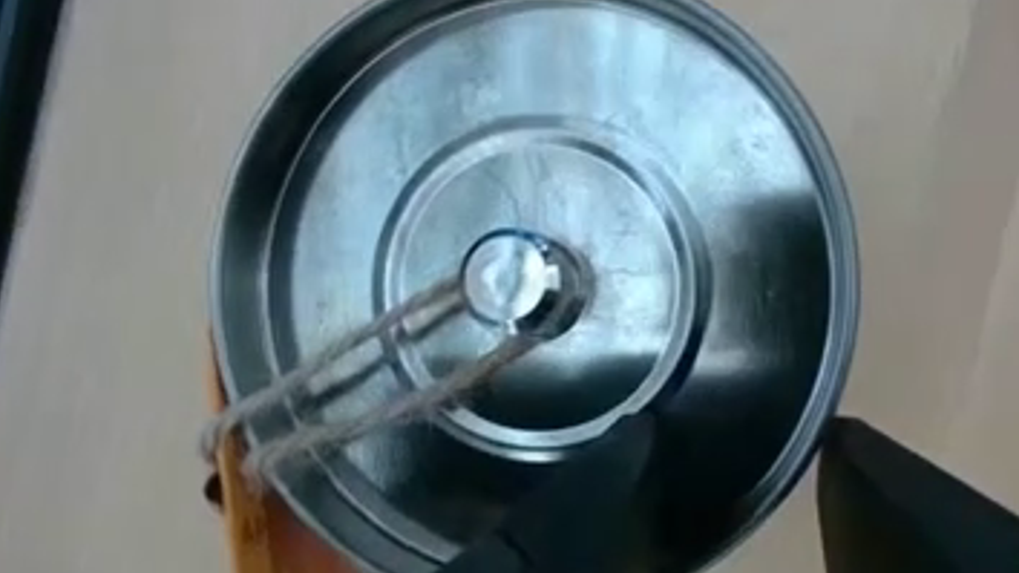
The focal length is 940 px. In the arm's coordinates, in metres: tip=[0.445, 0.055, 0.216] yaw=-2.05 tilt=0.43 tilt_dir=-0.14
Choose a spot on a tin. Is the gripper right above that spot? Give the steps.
Tin: pixel (533, 309)
Where the gripper would land: (733, 456)
Error right in the picture ≈ -0.020 m
Error up in the picture ≈ 0.017 m
Picture right, in the arm's axes = (cos(yaw), sin(yaw)) = (cos(-2.05), sin(-2.05)) = (-0.461, -0.887)
Picture up, in the arm's axes = (-sin(yaw), cos(yaw)) = (0.887, -0.461)
Move = error right * picture right + error up * picture up = -0.020 * (-0.461, -0.887) + 0.017 * (0.887, -0.461) = (0.024, 0.010) m
New position = tip + move = (0.445, 0.055) + (0.024, 0.010) = (0.469, 0.065) m
Length of the move = sqrt(0.024^2 + 0.010^2) = 0.026 m
Lined up (within 0.02 m)? 0.026 >= 0.02, so no
